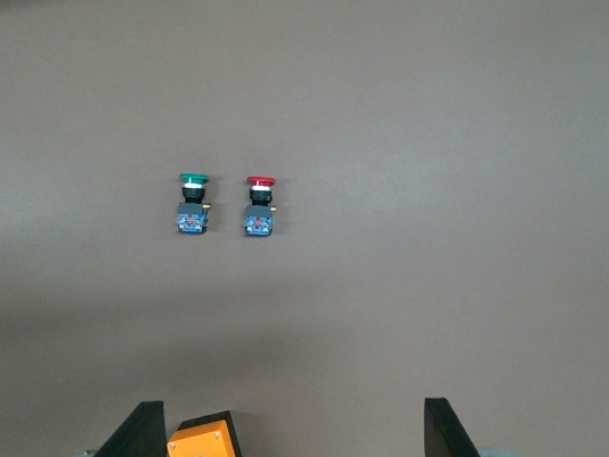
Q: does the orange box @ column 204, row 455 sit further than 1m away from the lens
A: No
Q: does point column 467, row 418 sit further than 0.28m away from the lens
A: Yes
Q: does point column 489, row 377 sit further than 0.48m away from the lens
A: Yes
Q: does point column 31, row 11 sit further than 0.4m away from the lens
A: Yes
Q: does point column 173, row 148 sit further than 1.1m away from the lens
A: No
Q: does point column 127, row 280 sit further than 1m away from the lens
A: No
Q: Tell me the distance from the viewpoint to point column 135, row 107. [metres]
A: I'd say 0.617m.
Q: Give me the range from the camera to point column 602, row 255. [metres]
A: It's roughly 0.601m from the lens.
